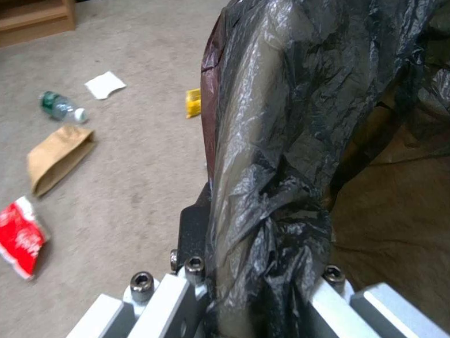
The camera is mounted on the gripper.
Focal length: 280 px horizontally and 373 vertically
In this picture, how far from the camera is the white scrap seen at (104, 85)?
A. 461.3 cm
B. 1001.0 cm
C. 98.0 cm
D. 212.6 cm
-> C
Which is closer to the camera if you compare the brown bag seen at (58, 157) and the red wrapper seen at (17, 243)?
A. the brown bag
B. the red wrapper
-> B
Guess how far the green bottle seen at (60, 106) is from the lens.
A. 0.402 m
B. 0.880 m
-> B
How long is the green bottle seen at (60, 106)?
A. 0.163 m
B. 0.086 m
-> A
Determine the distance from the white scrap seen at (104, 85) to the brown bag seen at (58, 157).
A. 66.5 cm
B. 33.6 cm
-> B
